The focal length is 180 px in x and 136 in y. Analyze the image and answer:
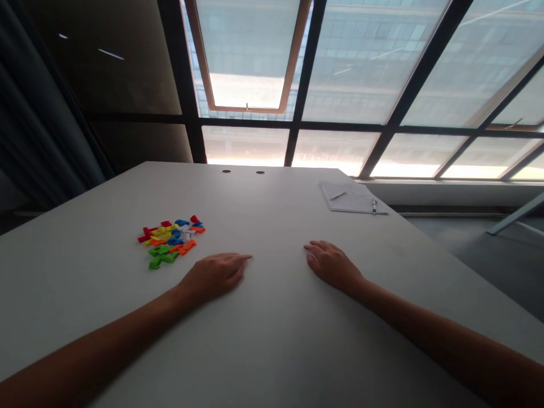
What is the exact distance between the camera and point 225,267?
35.0 centimetres

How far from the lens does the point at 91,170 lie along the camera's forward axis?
1.402 m

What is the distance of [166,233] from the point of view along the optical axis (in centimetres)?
47.9

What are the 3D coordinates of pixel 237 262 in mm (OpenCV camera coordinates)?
(-74, 164, 372)

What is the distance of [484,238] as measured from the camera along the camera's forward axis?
183.9 centimetres

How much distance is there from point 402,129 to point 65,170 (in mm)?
2797

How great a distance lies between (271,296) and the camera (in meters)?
0.347

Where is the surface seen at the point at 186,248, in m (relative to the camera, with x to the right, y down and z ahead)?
(-0.222, 0.152, 0.445)

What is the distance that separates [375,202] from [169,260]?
2.566ft

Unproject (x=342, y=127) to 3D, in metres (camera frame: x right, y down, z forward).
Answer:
(0.591, -0.863, 1.543)

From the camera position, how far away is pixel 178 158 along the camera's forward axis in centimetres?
150.1

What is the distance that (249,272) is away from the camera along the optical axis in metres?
0.402

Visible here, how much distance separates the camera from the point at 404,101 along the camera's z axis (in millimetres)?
1427

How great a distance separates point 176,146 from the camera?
1.425 meters
